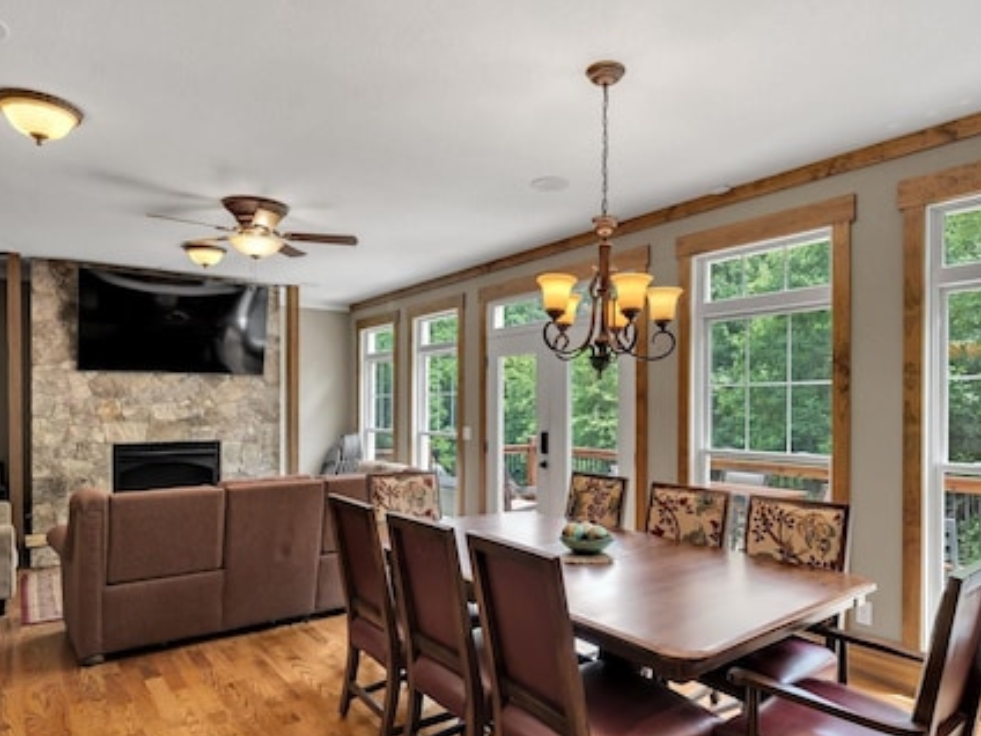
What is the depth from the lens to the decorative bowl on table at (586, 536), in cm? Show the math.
Edges: (560, 538), (613, 539)
True size parallel to the image plane ≈ 21.7 cm
Size in the image = √((613 - 560)² + (539 - 538)²) = 53 px
Focal length ≈ 690 px
Distance = focal length · true size / size in the image = 690 · 21.7 / 53 = 282.5 cm
